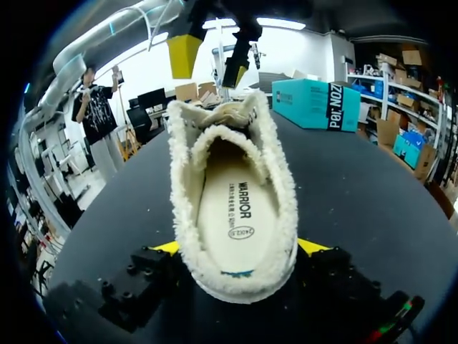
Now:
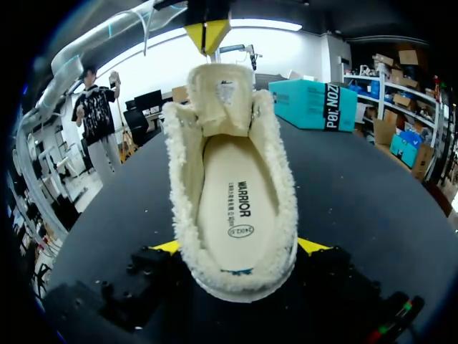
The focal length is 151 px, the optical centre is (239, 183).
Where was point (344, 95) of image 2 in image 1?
[347, 95]
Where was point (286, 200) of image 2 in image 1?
[286, 202]
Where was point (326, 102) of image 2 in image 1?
[329, 102]
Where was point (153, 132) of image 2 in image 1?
[156, 130]
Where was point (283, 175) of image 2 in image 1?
[282, 178]
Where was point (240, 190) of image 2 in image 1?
[240, 191]
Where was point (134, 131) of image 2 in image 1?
[138, 129]
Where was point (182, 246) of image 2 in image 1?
[182, 247]
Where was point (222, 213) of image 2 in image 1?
[222, 214]
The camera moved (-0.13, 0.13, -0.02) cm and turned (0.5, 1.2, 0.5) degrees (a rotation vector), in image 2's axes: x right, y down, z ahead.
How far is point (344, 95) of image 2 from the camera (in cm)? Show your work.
In image 1: (347, 95)
Lens distortion: too large to triangulate
Depth ≈ 31.0 cm
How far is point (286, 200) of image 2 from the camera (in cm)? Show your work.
In image 1: (286, 202)
Lens distortion: small
Corrected for the turn = (286, 202) rotated by (-0.5, -1.2, -0.5) degrees = (283, 203)
Disparity in x = 283 - 286 = -3 px, too small to triangulate
Depth ≈ 7.7 cm
